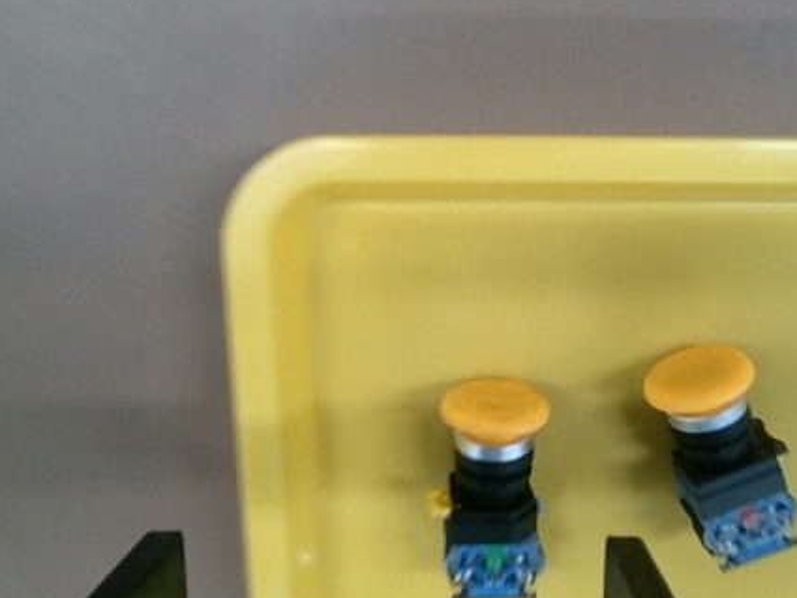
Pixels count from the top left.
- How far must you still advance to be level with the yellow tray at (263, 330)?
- ~8.2 centimetres.
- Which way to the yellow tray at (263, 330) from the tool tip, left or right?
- Left.
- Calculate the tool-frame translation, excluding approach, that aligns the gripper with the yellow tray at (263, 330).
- Left 5.1 centimetres, up 3.8 centimetres.
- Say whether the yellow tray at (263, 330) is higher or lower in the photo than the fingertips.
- Higher.
